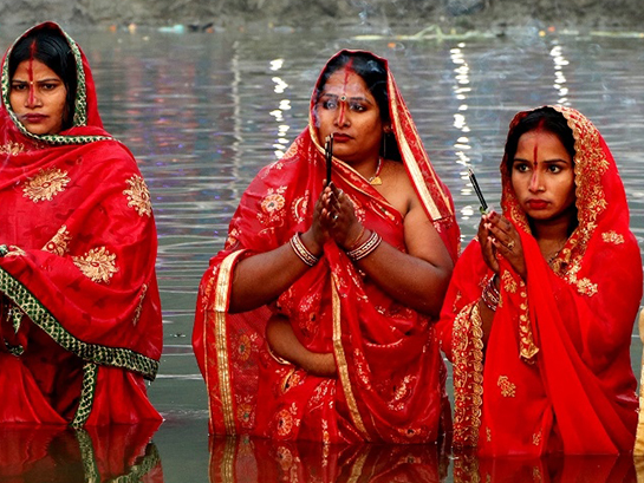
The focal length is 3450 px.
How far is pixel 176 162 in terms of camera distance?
74.8 feet

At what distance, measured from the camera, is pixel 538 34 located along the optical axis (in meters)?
47.2

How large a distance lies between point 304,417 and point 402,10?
39001mm

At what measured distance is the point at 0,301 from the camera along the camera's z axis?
1012cm

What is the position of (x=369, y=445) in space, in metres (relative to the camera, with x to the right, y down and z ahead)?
(0.14, 0.58, 9.88)

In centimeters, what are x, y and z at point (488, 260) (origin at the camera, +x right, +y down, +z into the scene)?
(45, 5, 927)

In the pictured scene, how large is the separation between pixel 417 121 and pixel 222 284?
1809 cm

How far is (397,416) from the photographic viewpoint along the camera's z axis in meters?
9.83

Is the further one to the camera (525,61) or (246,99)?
(525,61)

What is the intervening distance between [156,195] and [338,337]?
10492 mm

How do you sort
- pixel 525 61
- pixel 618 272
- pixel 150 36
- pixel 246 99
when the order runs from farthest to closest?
pixel 150 36 > pixel 525 61 > pixel 246 99 > pixel 618 272

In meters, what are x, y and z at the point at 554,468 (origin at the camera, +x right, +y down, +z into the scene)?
(0.63, 0.61, 9.30)

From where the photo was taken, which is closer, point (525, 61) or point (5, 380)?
point (5, 380)

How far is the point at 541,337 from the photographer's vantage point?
9150 mm

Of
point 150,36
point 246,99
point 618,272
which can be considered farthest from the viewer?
point 150,36

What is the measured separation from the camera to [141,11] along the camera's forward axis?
161 feet

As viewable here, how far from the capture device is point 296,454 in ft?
32.2

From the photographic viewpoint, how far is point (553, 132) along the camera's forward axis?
9.16 meters

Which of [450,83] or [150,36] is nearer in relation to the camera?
[450,83]

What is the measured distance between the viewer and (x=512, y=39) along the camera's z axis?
46.0 meters

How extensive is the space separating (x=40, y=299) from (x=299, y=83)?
79.5 ft

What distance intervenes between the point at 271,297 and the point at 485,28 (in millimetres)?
38440

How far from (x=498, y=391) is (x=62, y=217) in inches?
59.0
